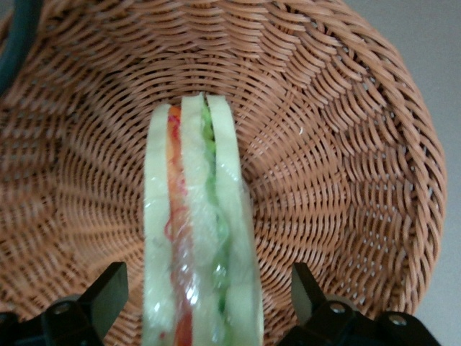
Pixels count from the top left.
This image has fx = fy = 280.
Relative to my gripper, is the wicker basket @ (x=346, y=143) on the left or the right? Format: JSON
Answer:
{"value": "right"}
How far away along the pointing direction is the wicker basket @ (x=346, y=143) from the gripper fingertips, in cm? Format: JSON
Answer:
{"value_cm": 3.0}
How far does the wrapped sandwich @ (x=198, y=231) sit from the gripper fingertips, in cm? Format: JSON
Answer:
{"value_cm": 4.3}
